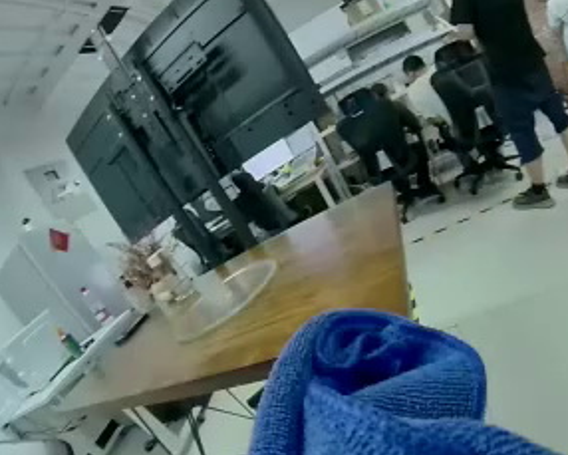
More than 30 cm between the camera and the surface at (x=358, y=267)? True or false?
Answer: true
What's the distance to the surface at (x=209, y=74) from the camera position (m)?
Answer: It's roughly 1.079 m from the lens.
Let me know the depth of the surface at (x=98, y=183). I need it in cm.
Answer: Approximately 145.8 cm.
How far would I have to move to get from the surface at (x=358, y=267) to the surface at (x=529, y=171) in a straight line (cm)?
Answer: Looks like 181.1 cm.
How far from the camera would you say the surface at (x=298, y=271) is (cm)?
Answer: It's about 50.5 cm away.
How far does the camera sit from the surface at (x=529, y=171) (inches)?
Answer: Somewhere near 59.8 in.
